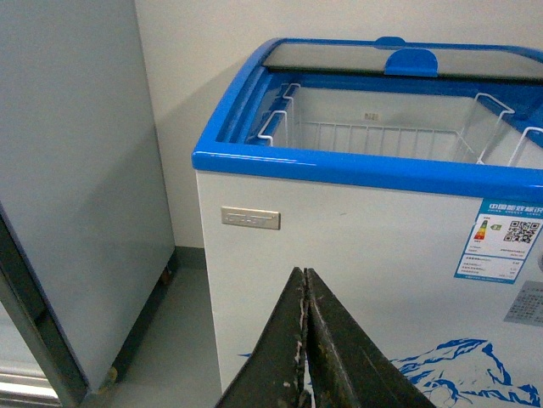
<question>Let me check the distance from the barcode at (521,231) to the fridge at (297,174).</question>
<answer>I get 23.6cm.</answer>
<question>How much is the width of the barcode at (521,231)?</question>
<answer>That'd be about 2.6cm.</answer>
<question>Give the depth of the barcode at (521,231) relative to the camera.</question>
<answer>Close to 34.3cm.</answer>
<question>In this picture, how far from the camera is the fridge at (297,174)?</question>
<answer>Somewhere near 35.5cm.</answer>
